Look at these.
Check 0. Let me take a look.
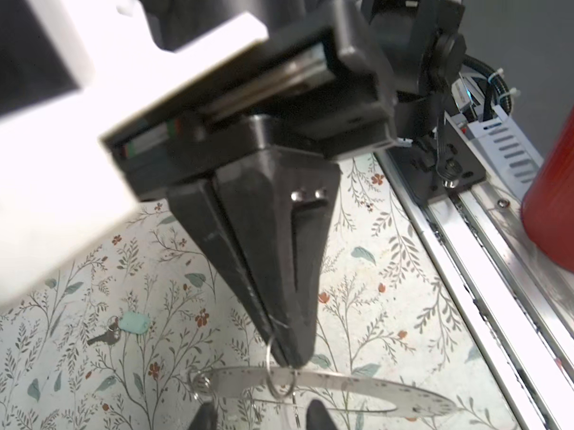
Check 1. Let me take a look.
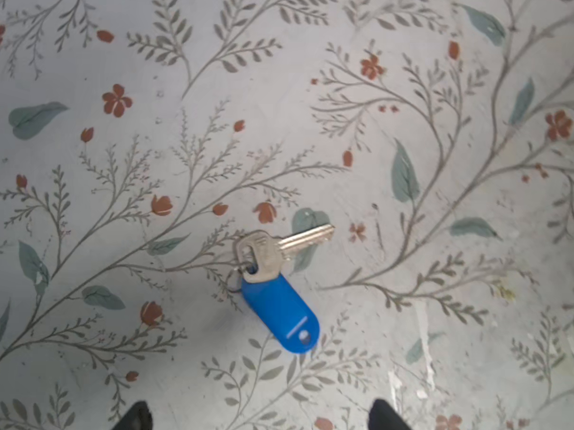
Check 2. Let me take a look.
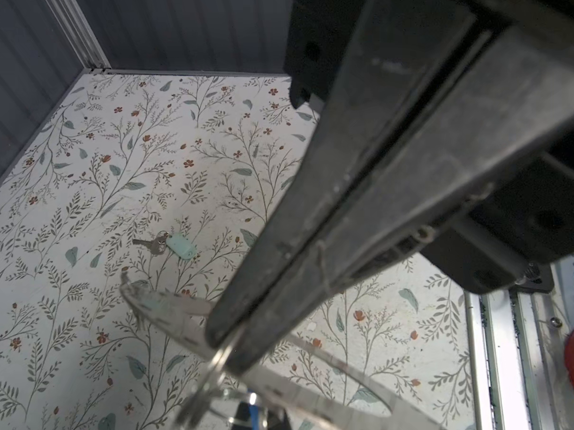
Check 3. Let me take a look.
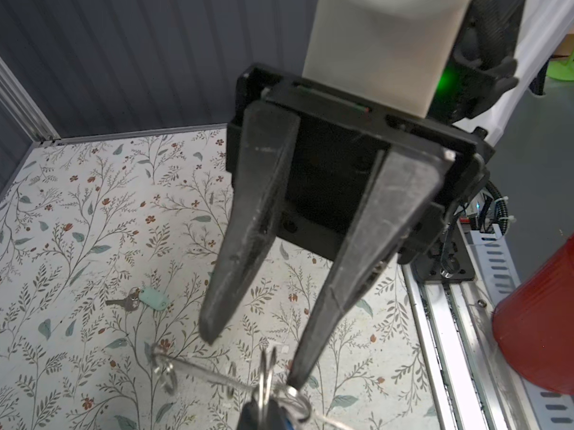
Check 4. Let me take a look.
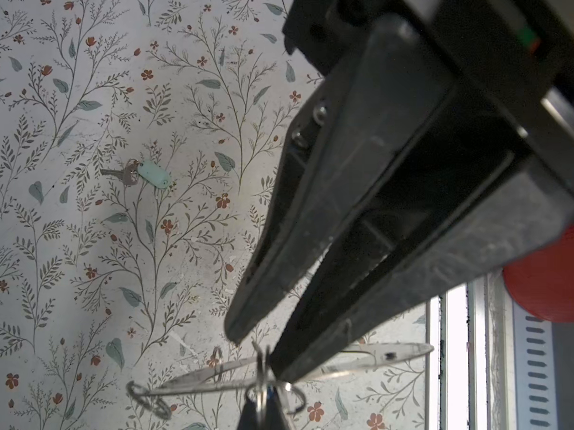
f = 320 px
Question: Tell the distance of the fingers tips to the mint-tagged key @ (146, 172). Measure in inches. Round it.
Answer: 15 inches

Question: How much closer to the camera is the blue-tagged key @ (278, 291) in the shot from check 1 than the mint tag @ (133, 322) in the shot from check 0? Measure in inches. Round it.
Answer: 9 inches

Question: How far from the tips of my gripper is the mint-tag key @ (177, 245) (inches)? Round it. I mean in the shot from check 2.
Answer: 14 inches

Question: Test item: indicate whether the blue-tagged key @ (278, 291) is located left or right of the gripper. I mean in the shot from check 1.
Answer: right

